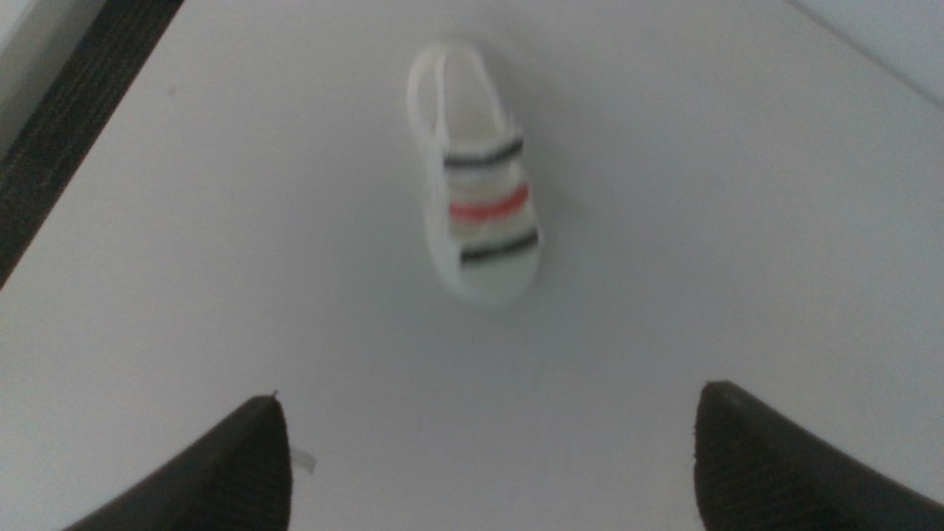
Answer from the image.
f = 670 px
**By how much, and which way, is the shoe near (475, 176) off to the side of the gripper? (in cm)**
0.2 centimetres left.

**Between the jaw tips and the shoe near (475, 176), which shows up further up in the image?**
The shoe near (475, 176).

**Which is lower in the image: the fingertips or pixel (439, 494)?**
Pixel (439, 494).

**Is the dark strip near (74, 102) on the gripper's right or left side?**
Left.

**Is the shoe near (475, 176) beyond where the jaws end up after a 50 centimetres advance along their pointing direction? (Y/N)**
N.

